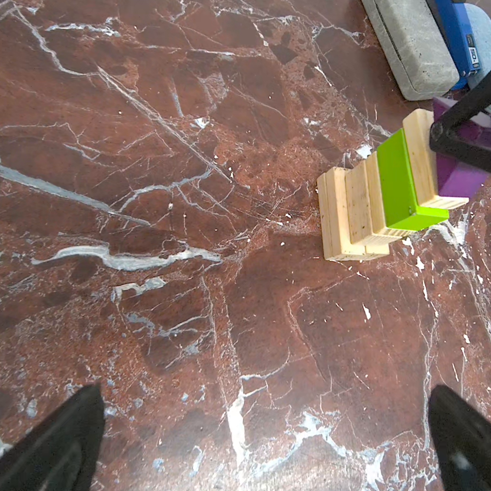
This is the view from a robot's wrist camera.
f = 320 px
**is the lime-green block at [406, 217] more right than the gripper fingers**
yes

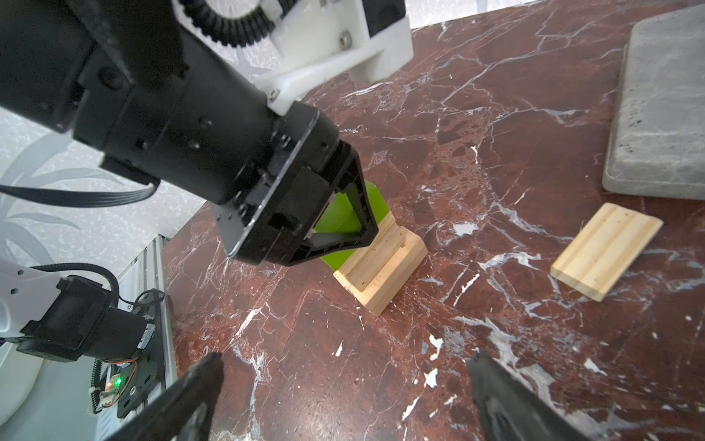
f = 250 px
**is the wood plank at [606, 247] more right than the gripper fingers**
yes

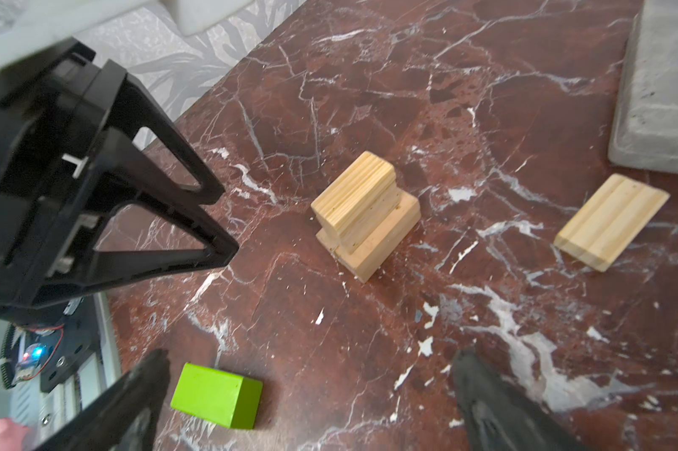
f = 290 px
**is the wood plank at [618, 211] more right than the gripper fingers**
yes

